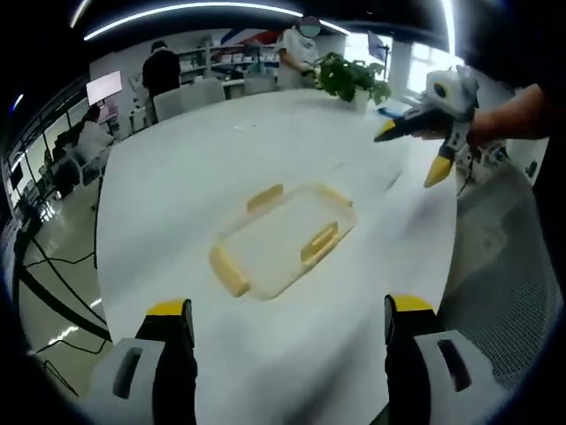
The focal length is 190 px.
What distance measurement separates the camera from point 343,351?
134 millimetres

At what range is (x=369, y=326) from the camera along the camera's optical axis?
0.15 metres

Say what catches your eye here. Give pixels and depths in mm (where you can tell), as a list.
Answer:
- potted plant (352, 80): 664 mm
- broad white worktop (178, 168): 359 mm
- clear plastic food container (283, 241)

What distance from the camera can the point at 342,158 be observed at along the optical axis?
1.278 feet

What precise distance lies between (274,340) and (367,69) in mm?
1021

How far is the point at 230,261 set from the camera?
7.45 inches

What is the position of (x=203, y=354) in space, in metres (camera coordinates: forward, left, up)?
(0.126, 0.080, -0.135)

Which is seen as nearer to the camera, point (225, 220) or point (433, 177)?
point (433, 177)

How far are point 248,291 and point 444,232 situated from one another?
0.32m

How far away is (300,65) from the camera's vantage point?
1263mm

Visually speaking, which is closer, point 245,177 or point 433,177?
point 433,177

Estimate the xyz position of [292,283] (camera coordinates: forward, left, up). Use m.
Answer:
(0.188, -0.004, -0.075)

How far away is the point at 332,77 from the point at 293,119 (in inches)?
15.36

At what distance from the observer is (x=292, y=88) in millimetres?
1427

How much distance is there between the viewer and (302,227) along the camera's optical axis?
0.24m

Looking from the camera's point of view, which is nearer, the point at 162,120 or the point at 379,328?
the point at 379,328

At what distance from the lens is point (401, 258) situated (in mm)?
207

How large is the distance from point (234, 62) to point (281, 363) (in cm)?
618.4
